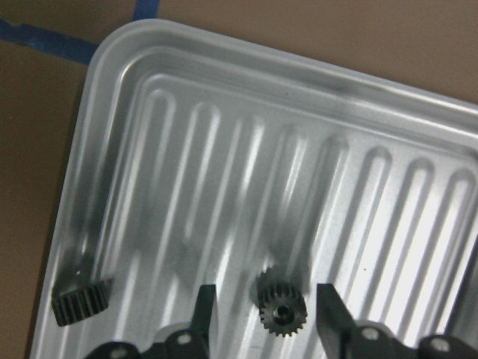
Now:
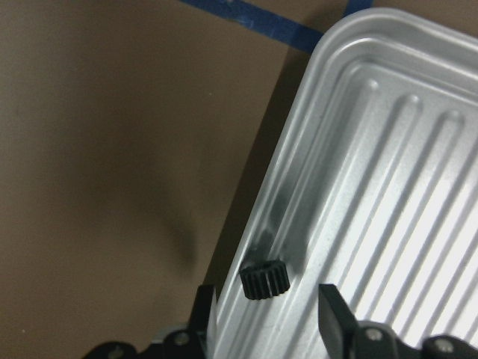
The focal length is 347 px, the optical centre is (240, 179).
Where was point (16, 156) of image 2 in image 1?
out of view
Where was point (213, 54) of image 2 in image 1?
[8, 79]
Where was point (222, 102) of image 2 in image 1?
[23, 124]
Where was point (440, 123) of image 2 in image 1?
[239, 125]
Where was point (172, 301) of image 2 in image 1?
[1, 336]
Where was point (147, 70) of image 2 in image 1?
out of view
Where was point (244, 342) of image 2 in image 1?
out of view
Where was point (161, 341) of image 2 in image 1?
on the gripper
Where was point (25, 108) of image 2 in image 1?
out of view
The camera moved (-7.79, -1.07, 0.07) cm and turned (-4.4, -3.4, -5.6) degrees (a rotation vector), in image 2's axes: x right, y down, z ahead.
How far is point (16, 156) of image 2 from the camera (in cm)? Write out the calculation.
In image 1: out of view, so can't triangulate
Depth by eye ≈ 17.0 cm
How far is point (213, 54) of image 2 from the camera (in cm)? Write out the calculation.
In image 1: (8, 79)
Lens distortion: small
Without the rotation = (8, 79) rotated by (4.4, 3.4, 5.6) degrees = (43, 32)
Parallax in x = 43 − 213 = -170 px
Pixels from centre = 43 − 240 = -197 px
Depth = (focal length × move right − pixels from centre × move ahead) / parallax = (347 × (-7.79) − (-197) × 0.07) / (-170) = (-2703.13 − (-13.79)) / (-170) = -2689.34 / (-170) = 15.8 cm
